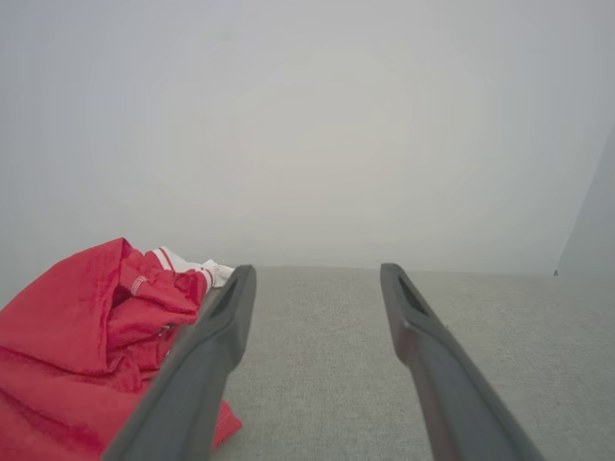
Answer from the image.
- For this image, determine the depth of the garment at (61, 346).
- 0.23 meters
- When you look at this photo, can you tell me which of the two, the spot at pixel (93, 368) or the spot at pixel (517, 335), is positioned farther away from the camera that took it?
- the spot at pixel (517, 335)
- Say which is more distant from the camera: the spot at pixel (54, 212) or the spot at pixel (496, 291).
- the spot at pixel (54, 212)
- the spot at pixel (578, 381) vs the spot at pixel (96, 46), which is further away
- the spot at pixel (96, 46)
- Between the spot at pixel (578, 381) and the garment at (61, 346), what's the distance?
- 0.42 meters
- Range to the spot at pixel (578, 435)?
- 0.22 meters
